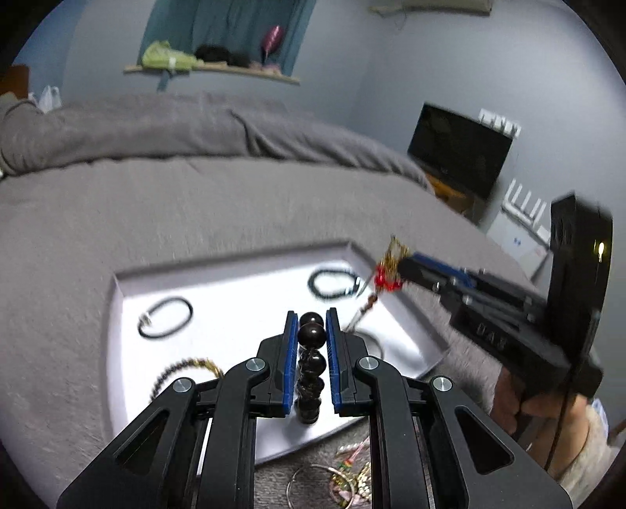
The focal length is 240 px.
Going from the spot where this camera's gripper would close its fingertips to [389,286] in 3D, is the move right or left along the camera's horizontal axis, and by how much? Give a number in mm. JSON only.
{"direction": "right", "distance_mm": 61}

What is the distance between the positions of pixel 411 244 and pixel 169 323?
0.410m

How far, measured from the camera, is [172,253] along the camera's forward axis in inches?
10.47

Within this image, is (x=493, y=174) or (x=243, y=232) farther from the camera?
(x=493, y=174)

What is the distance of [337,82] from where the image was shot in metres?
1.943

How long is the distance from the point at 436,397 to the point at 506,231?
140.5 centimetres

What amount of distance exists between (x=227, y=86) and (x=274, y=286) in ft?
6.997

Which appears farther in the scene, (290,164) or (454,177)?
(454,177)

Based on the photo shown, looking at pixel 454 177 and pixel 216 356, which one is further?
pixel 454 177

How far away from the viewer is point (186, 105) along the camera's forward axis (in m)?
0.690

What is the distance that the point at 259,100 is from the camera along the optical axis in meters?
1.045

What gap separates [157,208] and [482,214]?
166.0cm

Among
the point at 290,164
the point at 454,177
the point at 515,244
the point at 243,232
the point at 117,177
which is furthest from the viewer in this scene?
the point at 454,177

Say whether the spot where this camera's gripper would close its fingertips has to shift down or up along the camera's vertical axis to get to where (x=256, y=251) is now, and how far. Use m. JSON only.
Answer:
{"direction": "up", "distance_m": 0.043}

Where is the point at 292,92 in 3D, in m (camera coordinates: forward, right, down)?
(1.876, -0.199, -1.570)

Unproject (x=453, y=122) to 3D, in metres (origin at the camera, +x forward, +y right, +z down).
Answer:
(1.189, 0.913, -0.889)

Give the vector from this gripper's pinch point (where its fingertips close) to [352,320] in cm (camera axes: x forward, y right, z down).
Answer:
(9.6, 3.8, 2.5)

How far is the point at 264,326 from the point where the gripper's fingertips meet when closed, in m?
0.107

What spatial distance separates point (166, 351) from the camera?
172 mm

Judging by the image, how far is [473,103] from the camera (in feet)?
3.853

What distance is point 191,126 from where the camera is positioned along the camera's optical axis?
527 mm

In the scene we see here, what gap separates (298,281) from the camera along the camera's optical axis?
0.924ft

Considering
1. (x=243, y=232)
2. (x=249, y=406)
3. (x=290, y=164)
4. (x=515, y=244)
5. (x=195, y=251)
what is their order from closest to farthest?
(x=249, y=406) → (x=195, y=251) → (x=243, y=232) → (x=290, y=164) → (x=515, y=244)

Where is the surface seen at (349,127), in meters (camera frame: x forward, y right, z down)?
(2.311, 0.397, -1.418)

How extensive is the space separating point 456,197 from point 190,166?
136.6 centimetres

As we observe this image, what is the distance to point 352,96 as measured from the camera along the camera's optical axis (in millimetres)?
2110

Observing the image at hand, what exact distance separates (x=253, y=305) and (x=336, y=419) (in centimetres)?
13.7
